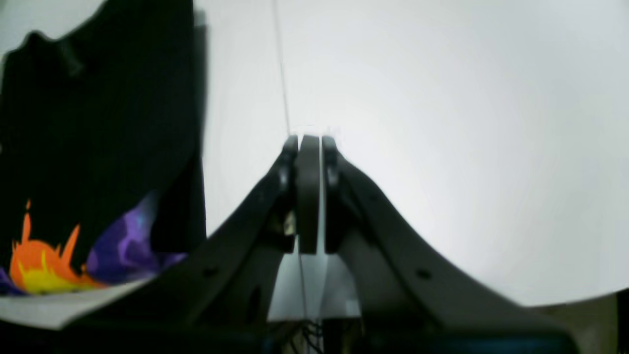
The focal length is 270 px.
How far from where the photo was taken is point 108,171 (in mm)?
221

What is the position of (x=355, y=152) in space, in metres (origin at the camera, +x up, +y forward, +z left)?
(0.018, 0.193, -0.029)

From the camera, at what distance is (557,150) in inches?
6.59

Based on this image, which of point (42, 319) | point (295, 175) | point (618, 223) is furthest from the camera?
point (42, 319)

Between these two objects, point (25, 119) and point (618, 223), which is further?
point (25, 119)

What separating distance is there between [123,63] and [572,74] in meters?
0.355

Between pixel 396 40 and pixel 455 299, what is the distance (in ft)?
0.659

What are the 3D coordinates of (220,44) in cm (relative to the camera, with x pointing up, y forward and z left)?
(11.7, 23.6, 8.3)

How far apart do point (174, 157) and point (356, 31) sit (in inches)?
6.88

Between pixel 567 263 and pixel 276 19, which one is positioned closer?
pixel 567 263

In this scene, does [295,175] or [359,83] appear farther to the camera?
[359,83]

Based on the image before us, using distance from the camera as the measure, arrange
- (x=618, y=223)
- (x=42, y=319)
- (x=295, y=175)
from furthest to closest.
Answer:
(x=42, y=319), (x=618, y=223), (x=295, y=175)

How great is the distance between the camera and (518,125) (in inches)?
6.89

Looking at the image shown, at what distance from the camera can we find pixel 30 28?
295mm

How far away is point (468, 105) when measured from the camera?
0.184 m

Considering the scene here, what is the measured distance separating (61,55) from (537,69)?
1.349 ft

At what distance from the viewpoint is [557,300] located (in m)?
0.153

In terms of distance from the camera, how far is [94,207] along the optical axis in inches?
8.48

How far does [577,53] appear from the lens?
0.576 ft

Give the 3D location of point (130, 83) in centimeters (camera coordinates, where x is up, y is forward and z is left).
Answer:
(8.4, 23.9, 16.5)

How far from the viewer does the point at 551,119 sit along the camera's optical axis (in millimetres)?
171

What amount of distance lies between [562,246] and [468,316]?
0.534 ft

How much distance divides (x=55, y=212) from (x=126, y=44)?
0.161 meters
